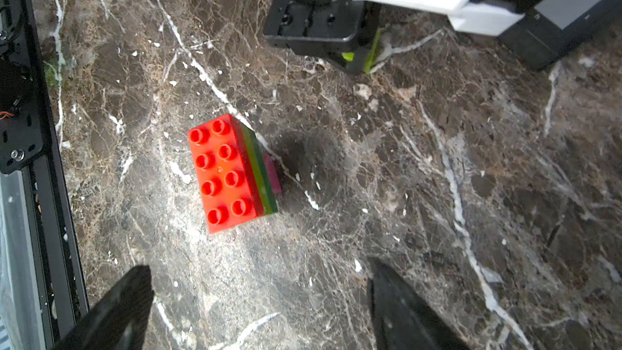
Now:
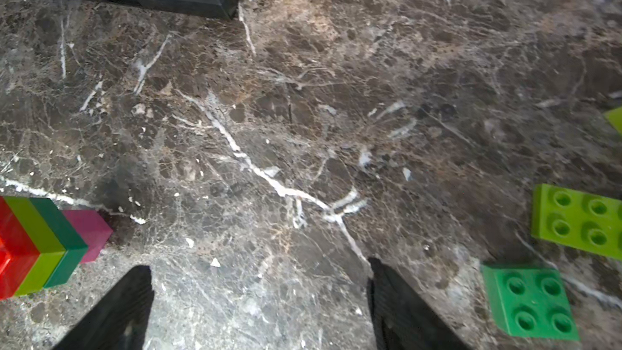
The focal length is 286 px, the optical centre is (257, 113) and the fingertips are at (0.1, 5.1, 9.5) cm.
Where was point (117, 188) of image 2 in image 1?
[303, 154]
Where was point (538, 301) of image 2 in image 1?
out of view
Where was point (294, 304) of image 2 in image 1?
out of view
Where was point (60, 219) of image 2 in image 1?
[261, 166]
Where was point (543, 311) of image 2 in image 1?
out of view
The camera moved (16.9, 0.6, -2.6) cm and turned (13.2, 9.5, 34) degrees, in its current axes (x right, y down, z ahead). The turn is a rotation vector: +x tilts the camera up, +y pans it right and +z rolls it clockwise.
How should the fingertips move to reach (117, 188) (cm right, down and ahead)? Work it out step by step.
Same point in image 1: (303, 154)
Lens distortion: small
Without the rotation = (303, 154) rotated by (-13.2, -9.5, -34) degrees = (294, 199)
Disparity in x = 294 − 117 = 177 px
Pixels from centre = 294 − 257 = 37 px
Depth = (focal length × move right − pixels from centre × move ahead) ÷ disparity = (286 × 16.9 − 37 × (-2.6)) ÷ 177 = (4833.4 − (-96.2)) ÷ 177 = 4929.6 ÷ 177 = 27.9 cm
Right of the camera ≈ -13.6 cm
Down from the camera ≈ 6.8 cm
From the fingertips = (right, down, depth) − fingertips = (-13.6, 6.8, 27.9) − (0.1, 5.1, 9.5) = (-13.7, 1.7, 18.4) cm
Between the fingers? no
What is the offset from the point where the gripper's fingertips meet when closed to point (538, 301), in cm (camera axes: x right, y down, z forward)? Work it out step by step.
Same point in image 1: out of view, so can't triangulate
Depth ≈ 16.0 cm
Right of the camera ≈ 15.8 cm
Down from the camera ≈ 9.8 cm
From the fingertips = (right, down, depth) − fingertips = (15.8, 9.8, 16.0) − (0.1, 5.1, 9.5) = (15.7, 4.7, 6.5) cm
Between the fingers? no
